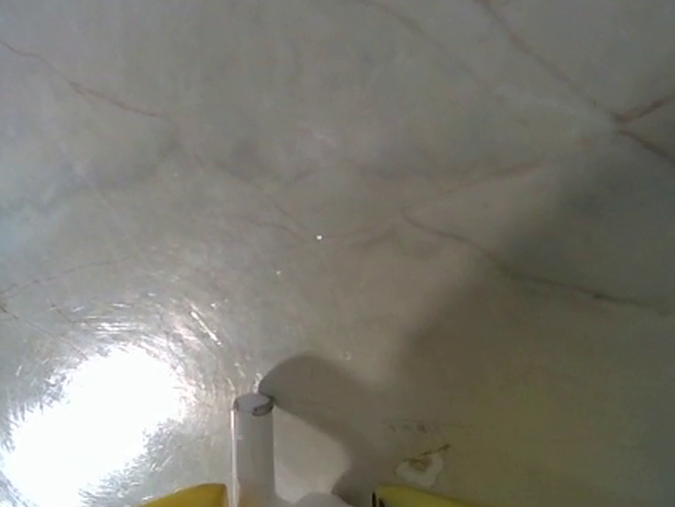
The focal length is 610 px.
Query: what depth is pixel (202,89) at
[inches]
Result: 2.6 in
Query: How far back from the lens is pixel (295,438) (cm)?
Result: 9.3 cm
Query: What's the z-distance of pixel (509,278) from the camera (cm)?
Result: 6.2 cm
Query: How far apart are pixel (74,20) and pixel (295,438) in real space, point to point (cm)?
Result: 6.6 cm
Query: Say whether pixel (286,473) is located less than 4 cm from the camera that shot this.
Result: no
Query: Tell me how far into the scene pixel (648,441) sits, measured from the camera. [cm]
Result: 6.5 cm
